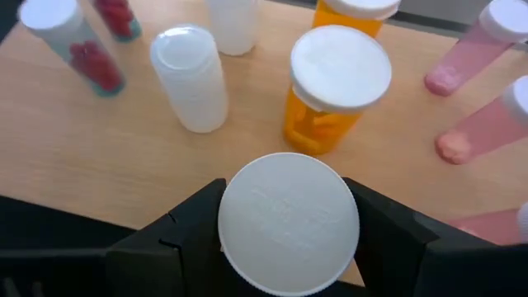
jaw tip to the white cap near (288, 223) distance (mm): 28
